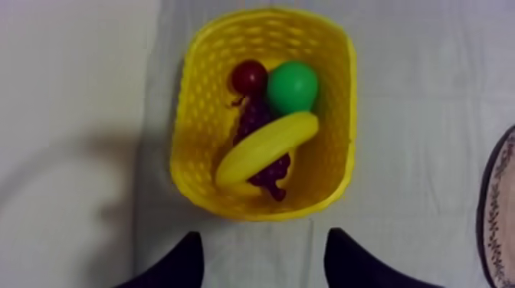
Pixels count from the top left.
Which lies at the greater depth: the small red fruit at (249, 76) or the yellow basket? the small red fruit
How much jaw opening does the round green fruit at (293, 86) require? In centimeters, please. 6.1 centimeters
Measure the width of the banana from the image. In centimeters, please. 3.8 centimeters
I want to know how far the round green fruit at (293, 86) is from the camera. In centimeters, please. 32.9 centimeters
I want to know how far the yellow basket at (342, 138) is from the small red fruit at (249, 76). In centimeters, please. 13.5 centimeters
